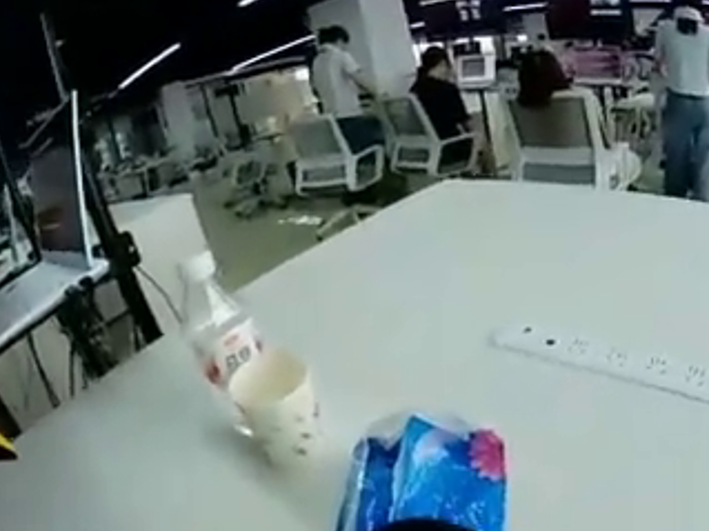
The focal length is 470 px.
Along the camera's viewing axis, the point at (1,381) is 1.39 m out.
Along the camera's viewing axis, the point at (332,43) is 3.52 m out.
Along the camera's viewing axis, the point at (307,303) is 0.65 m out.
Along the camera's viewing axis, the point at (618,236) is 0.65 m out.
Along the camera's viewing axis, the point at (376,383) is 0.44 m out.
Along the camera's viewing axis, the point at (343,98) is 3.59 m out.
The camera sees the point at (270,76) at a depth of 5.29 m.
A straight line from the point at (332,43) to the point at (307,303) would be 3.43 m long.
